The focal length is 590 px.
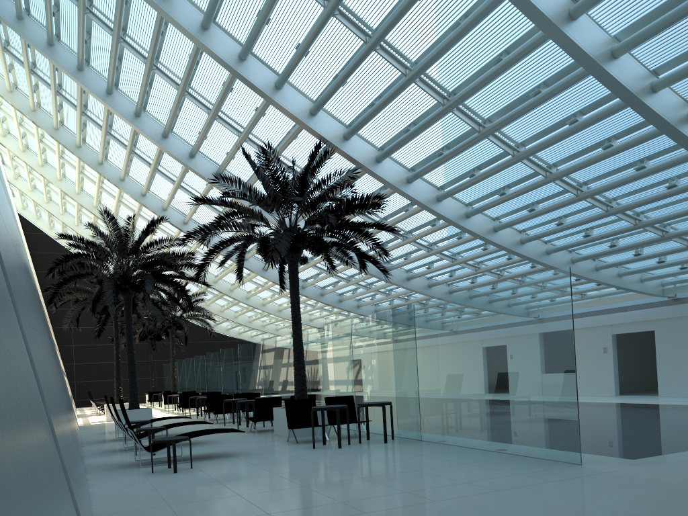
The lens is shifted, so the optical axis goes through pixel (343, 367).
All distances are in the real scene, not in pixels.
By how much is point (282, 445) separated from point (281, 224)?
4677 millimetres

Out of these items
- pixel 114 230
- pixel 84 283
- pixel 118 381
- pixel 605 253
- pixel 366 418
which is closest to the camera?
pixel 366 418

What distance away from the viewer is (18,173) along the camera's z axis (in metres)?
32.6

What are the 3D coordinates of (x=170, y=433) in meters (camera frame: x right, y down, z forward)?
(-4.77, 1.81, 16.10)

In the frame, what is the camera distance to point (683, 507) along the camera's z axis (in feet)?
17.5

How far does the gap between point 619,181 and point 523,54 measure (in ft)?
12.9

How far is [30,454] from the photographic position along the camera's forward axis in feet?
7.15

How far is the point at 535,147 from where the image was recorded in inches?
467

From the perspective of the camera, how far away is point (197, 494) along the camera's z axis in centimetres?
718

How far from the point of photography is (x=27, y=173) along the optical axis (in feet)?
98.6

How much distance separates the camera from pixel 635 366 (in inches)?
922

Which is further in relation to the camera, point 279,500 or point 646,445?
point 646,445

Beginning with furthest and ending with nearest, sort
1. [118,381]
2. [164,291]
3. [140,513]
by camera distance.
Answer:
[118,381], [164,291], [140,513]

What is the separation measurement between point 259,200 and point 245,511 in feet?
24.7

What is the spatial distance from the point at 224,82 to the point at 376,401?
28.0ft

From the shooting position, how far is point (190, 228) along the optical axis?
24446mm

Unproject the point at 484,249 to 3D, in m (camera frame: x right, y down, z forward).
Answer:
(4.23, -3.55, 17.71)

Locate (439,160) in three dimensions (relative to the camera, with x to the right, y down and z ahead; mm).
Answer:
(2180, -4726, 13433)

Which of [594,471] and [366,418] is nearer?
[594,471]

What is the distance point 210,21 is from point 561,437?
11038mm

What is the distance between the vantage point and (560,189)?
1369 cm

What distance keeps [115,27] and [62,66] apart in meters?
3.80

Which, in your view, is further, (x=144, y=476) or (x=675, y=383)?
(x=675, y=383)
